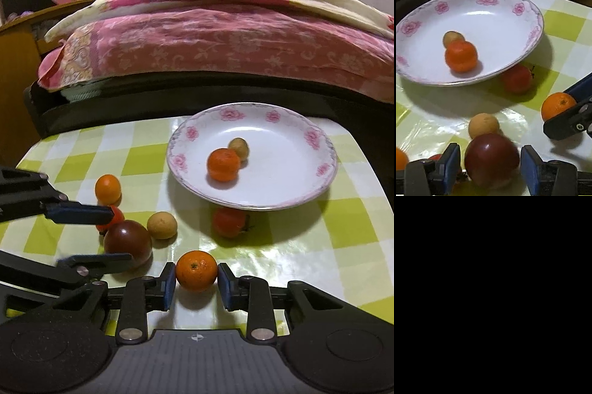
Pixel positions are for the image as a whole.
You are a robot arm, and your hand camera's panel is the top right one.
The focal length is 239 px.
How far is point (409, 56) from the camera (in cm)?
26.8
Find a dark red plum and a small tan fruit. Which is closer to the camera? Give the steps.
Dark red plum: at (490, 160), depth ≈ 14.9 cm
Small tan fruit: at (453, 37), depth ≈ 25.8 cm
Compare the depths: 14.9 < 25.8
Closer to the camera: dark red plum
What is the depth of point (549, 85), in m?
0.234
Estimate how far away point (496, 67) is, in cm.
25.0
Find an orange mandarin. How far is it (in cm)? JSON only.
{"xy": [461, 56], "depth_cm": 23.6}
